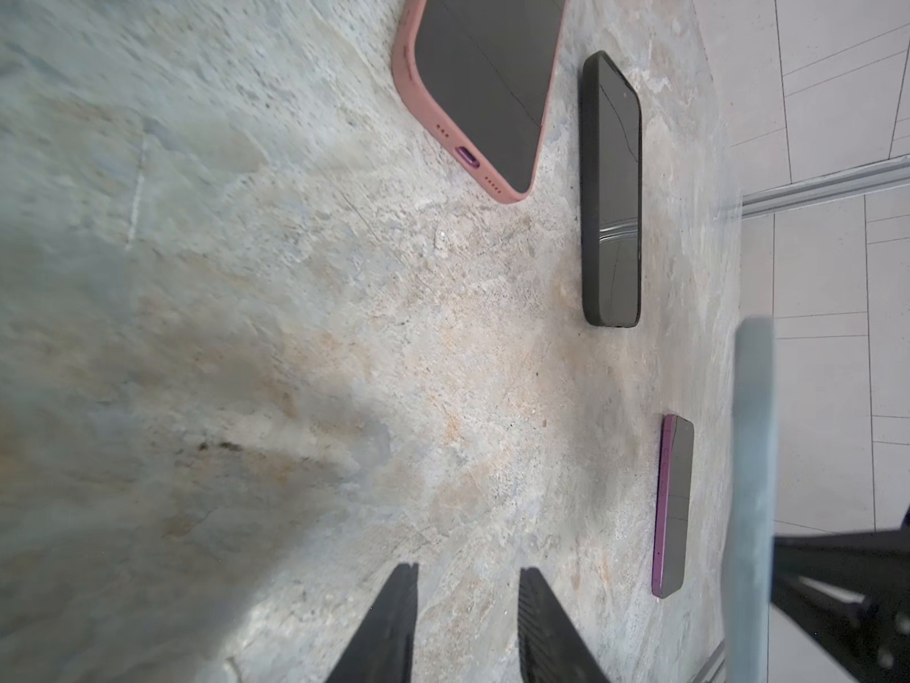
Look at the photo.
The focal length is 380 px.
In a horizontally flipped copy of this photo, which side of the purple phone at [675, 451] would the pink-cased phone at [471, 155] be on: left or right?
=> Right.
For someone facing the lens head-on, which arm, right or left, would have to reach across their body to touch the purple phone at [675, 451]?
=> Right.
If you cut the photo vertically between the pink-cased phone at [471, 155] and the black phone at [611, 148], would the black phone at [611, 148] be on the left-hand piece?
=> No.
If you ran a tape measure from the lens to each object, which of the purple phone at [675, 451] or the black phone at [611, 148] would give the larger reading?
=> The purple phone.
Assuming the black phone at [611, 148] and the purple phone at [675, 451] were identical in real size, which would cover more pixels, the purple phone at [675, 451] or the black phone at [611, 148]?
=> The black phone.
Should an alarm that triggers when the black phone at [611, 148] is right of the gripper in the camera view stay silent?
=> No.
